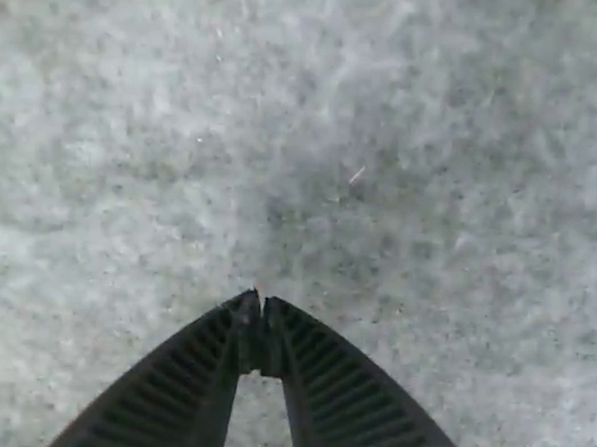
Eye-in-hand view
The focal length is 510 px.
<question>Estimate the distance from the camera to pixel column 268, row 112.
A. 6.3 cm
B. 12.2 cm</question>
<answer>B.</answer>
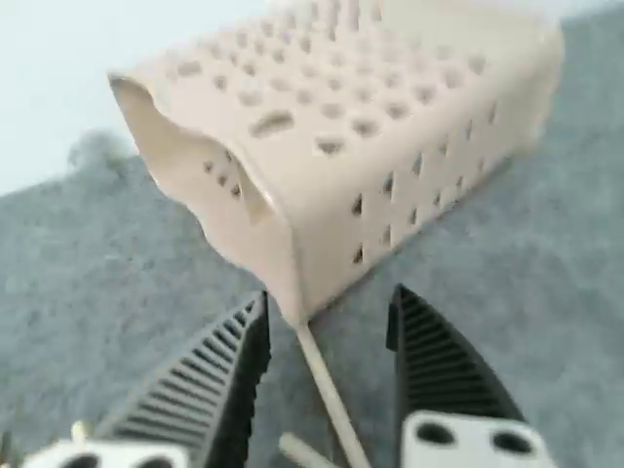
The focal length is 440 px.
<question>Estimate the distance from the camera to pixel column 84, row 378.
A. 18.1 cm
B. 11.9 cm</question>
<answer>A.</answer>
